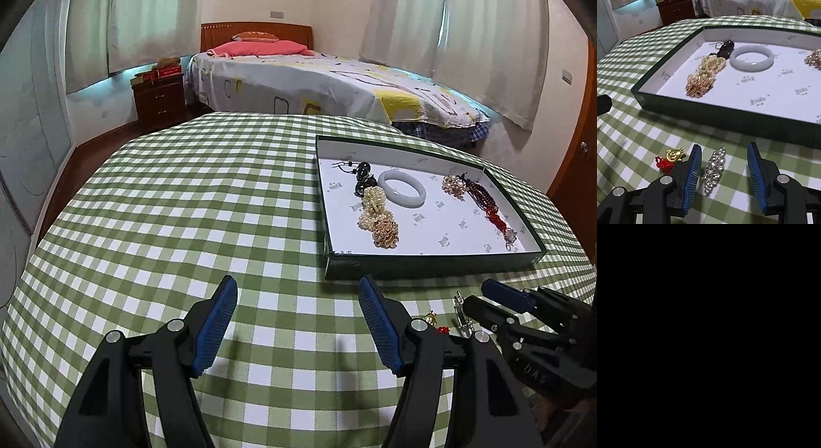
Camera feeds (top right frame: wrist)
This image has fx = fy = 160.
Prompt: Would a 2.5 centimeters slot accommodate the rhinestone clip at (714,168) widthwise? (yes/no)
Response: yes

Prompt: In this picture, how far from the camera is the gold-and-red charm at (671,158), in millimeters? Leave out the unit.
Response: 142

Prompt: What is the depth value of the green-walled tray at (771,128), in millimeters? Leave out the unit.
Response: 135

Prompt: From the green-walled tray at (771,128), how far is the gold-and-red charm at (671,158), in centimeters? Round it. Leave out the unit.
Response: 9

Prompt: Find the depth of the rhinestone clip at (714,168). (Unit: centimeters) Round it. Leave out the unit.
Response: 13

